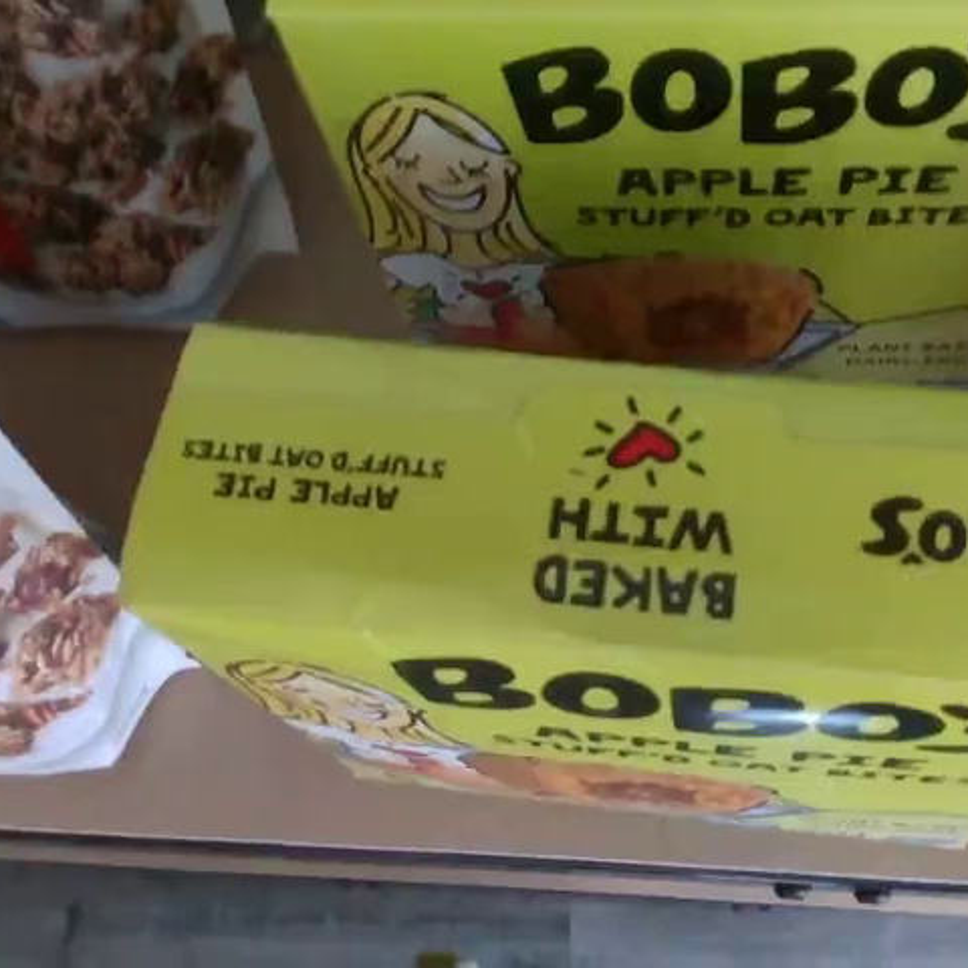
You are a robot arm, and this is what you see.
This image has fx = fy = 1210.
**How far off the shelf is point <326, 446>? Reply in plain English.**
Its height is 15.3cm.

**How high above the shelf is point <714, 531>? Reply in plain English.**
It's 15.3cm up.

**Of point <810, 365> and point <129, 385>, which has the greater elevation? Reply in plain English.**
It's point <810, 365>.

